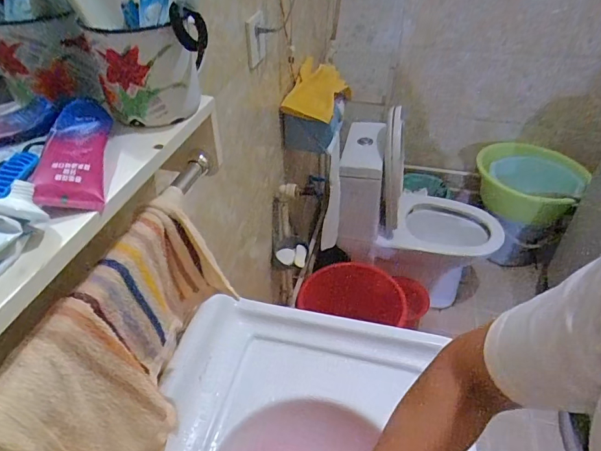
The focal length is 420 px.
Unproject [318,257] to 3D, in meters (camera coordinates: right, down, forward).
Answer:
(0.067, 0.117, 1.534)

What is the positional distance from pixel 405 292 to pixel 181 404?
1240 millimetres

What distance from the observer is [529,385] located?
33.3 centimetres

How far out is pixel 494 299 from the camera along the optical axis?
1.760 metres

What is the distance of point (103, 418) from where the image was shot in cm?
35.1

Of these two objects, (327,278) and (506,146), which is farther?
(506,146)

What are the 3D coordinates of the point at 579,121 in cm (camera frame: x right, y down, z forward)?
(125.9, -46.8, 187.3)

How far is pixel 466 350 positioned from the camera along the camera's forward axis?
41.3 centimetres

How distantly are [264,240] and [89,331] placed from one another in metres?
0.816

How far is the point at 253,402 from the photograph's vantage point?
0.707 m

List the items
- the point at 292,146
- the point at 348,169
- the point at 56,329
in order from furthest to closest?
the point at 348,169, the point at 292,146, the point at 56,329

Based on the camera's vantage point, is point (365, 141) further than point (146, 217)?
Yes

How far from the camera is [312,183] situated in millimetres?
1106

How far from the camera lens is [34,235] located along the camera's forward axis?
267 millimetres

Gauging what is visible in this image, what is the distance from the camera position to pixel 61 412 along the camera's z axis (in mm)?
301

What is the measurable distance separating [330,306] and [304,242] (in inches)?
21.81

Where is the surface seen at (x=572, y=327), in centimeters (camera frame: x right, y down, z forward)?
(19.1, 7.2, 29.3)

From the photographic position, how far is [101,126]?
36.4 centimetres

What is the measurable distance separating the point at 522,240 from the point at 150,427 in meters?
1.728

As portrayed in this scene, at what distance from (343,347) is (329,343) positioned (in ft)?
0.086

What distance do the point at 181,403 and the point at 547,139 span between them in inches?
77.06

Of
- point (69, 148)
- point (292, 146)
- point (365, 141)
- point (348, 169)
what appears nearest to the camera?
point (69, 148)
